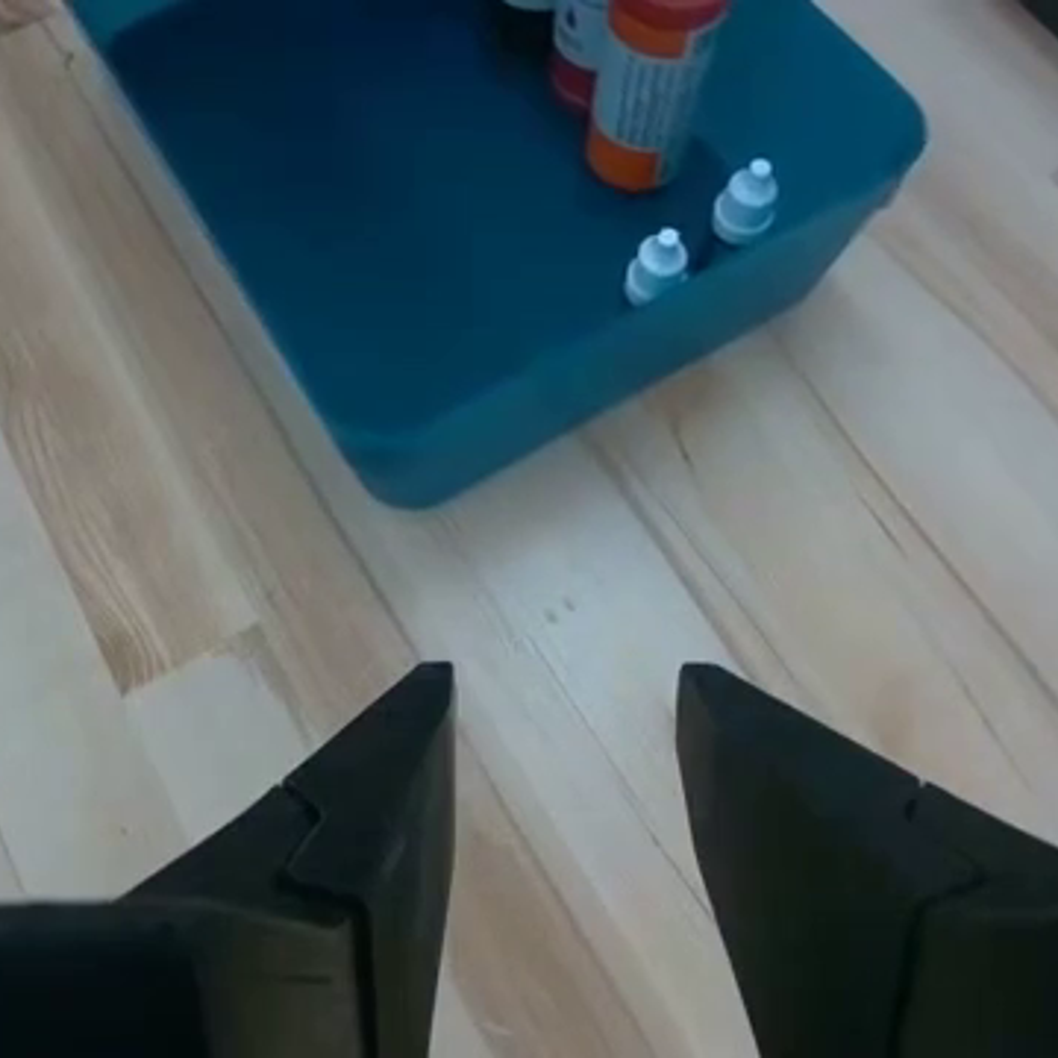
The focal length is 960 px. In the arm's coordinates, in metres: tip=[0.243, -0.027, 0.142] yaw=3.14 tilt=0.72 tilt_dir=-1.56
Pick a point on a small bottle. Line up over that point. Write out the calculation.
Small bottle: pixel (665, 63)
Going straight down, the gripper lands at: (521, 813)
Error right in the image ~ 0.044 m
Error up in the image ~ 0.209 m
Image right, in the arm's axes = (cos(yaw), sin(yaw)) = (cos(3.14), sin(3.14)) = (-1.000, 0.002)
Image up, in the arm's axes = (-sin(yaw), cos(yaw)) = (-0.002, -1.000)
Move = error right * image right + error up * image up = 0.044 * (-1.000, 0.002) + 0.209 * (-0.002, -1.000) = (-0.044, -0.209) m
Target = tip + move = (0.243, -0.027) + (-0.044, -0.209) = (0.199, -0.236) m
Length of the move = sqrt((-0.044)**2 + (-0.209)**2) = 0.214 m
Lined up before moving (within 0.02 m)? 0.214 >= 0.02, so no
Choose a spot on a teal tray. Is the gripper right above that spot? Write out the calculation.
Teal tray: pixel (371, 145)
Going straight down, the gripper lands at: (521, 813)
Error right in the image ~ -0.050 m
Error up in the image ~ 0.232 m
Image right, in the arm's axes = (cos(yaw), sin(yaw)) = (cos(3.14), sin(3.14)) = (-1.000, 0.002)
Image up, in the arm's axes = (-sin(yaw), cos(yaw)) = (-0.002, -1.000)
Move = error right * image right + error up * image up = -0.050 * (-1.000, 0.002) + 0.232 * (-0.002, -1.000) = (0.050, -0.232) m
Target = tip + move = (0.243, -0.027) + (0.050, -0.232) = (0.293, -0.259) m
Length of the move = sqrt(0.050**2 + (-0.232)**2) = 0.237 m
Lined up (within 0.02 m)? 0.237 >= 0.02, so no
